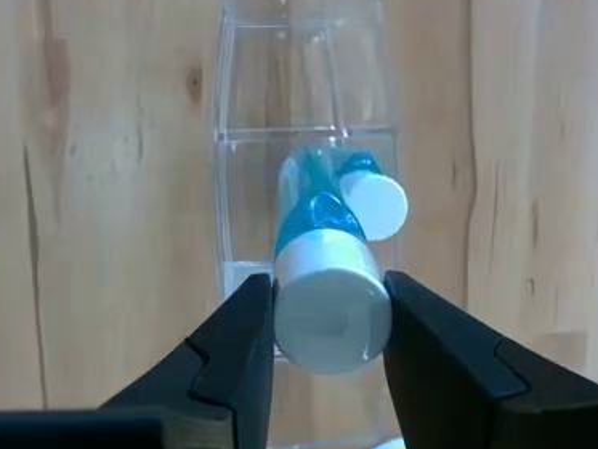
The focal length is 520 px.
how much further is the spot at pixel column 595, row 258 than the spot at pixel column 177, row 50 from the cam
I need it in cm. Leave out the unit.
Answer:
4.8
Which object, the spot at pixel column 323, row 368 or the spot at pixel column 569, row 146, has more distance to the camera?
Answer:
spot at pixel column 569, row 146
Camera distance of the spot at pixel column 76, row 234 (cm)? Leave out the unit.
Answer:
26.2
